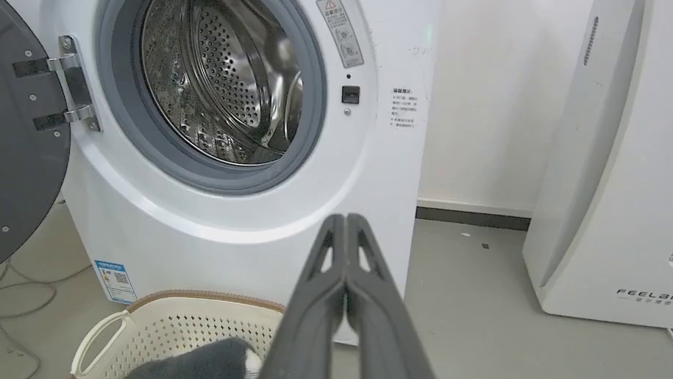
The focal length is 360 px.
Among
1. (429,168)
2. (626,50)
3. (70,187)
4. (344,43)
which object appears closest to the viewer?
(344,43)

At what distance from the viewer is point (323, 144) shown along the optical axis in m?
0.501

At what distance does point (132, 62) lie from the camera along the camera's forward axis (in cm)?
55.3

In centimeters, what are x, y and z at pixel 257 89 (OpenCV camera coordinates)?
(-18.7, -23.7, 86.8)

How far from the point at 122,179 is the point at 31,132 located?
142 millimetres

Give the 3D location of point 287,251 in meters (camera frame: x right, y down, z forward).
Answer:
(-0.078, 0.099, 0.577)

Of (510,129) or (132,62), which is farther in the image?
(510,129)

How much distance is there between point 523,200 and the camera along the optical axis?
0.978 metres

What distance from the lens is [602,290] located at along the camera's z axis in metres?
0.674

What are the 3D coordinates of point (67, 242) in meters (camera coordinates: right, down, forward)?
(-0.764, 0.150, 1.008)

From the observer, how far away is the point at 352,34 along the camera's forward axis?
42.7 centimetres

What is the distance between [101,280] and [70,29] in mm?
474

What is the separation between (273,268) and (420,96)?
1.181 feet

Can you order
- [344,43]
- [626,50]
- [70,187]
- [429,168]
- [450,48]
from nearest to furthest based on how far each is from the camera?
[344,43] < [626,50] < [70,187] < [450,48] < [429,168]

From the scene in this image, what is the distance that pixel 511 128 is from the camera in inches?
35.38

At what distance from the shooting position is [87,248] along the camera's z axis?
683 mm

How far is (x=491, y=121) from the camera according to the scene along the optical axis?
0.902 metres

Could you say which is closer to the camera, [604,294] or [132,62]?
[132,62]

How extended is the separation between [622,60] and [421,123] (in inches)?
13.67

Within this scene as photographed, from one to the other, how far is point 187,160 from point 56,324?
19.61 inches

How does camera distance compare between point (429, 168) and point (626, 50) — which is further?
point (429, 168)

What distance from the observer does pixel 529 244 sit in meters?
0.847

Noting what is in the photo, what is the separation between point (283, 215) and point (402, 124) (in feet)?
0.777
